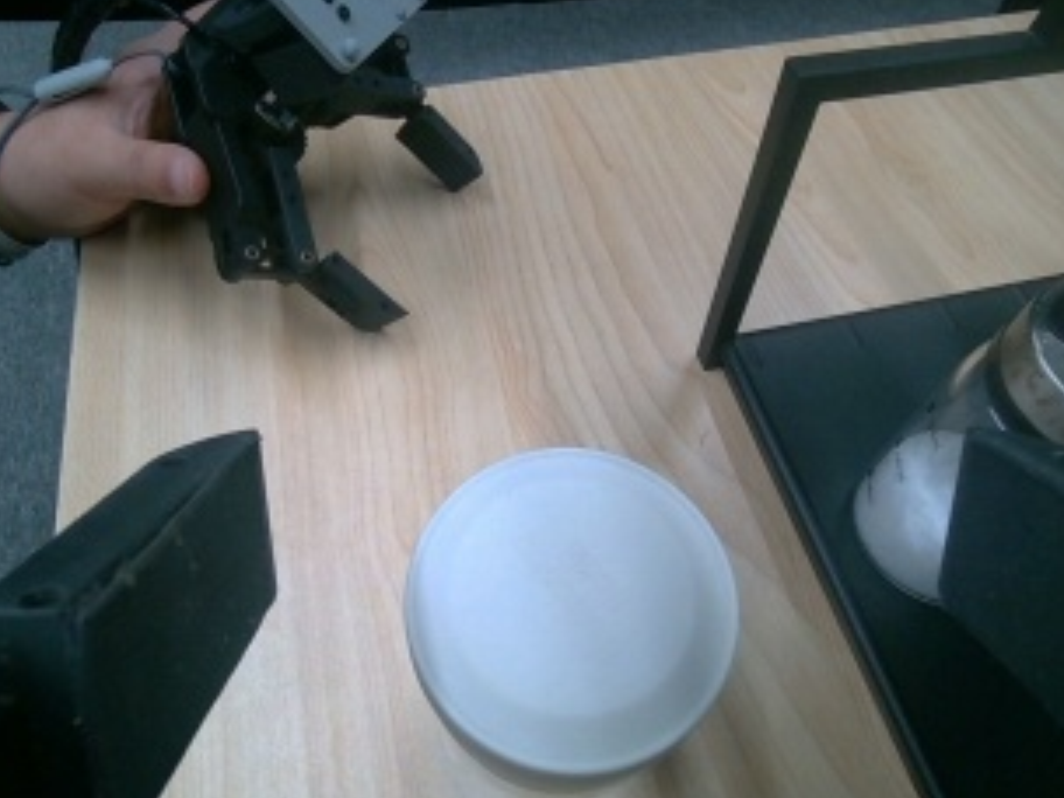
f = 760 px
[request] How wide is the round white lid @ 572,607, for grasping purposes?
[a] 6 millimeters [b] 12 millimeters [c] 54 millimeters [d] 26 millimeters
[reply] [c] 54 millimeters
